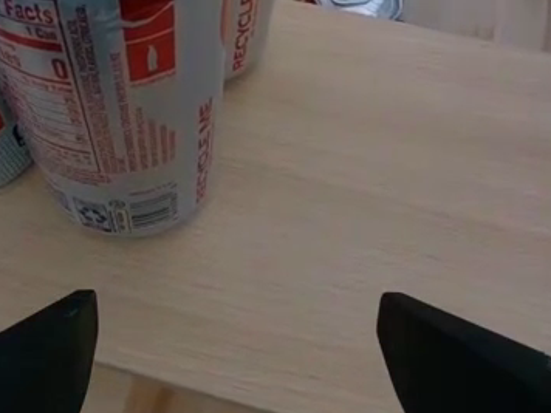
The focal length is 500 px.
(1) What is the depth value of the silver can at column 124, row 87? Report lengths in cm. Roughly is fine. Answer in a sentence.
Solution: From the look of it, the silver can at column 124, row 87 is 11 cm from the camera.
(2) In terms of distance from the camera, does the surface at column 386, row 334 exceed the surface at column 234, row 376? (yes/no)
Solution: no
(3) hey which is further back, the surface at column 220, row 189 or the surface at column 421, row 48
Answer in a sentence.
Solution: For the surface at column 220, row 189 versus the surface at column 421, row 48, the deeper object is the surface at column 421, row 48.
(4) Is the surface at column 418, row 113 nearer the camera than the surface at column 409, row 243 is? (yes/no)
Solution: no
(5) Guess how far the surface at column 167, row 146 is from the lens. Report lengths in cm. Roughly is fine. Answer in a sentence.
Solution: The surface at column 167, row 146 sits 14 cm from the camera.
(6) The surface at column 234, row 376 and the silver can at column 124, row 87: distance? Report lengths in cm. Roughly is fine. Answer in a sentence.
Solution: The distance from the surface at column 234, row 376 to the silver can at column 124, row 87 is 10 cm.
